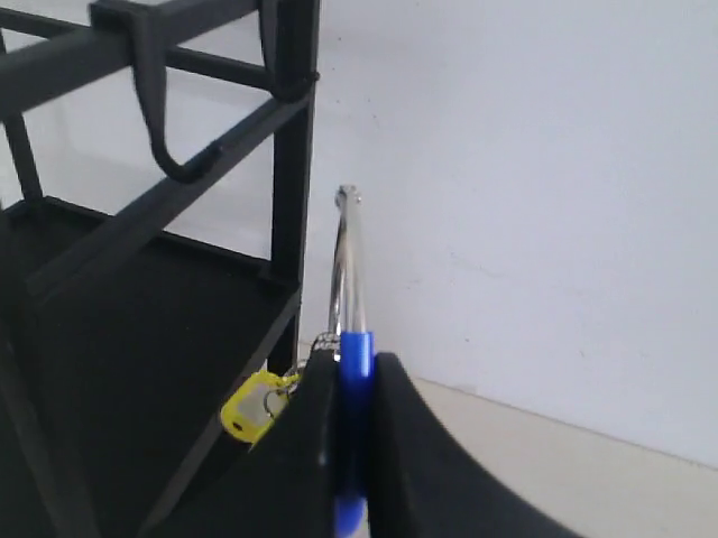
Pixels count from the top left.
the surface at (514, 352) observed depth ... 52.8 centimeters
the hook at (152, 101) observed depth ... 18.4 centimeters
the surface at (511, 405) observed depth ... 56.3 centimeters
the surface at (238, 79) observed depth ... 31.2 centimeters
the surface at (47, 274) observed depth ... 16.1 centimeters
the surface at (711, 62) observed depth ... 35.1 centimeters
